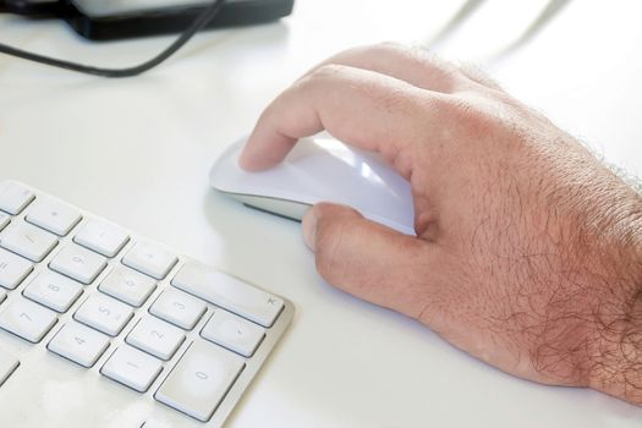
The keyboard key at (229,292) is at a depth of 38 centimeters.
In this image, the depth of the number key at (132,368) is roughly 36 centimeters.
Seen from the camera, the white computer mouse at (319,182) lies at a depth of 42 centimeters.
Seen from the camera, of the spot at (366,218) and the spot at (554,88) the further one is the spot at (554,88).
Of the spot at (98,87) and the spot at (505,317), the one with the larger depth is the spot at (98,87).
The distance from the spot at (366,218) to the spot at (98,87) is 14 centimeters.
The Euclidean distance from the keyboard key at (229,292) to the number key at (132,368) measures 4 centimeters.
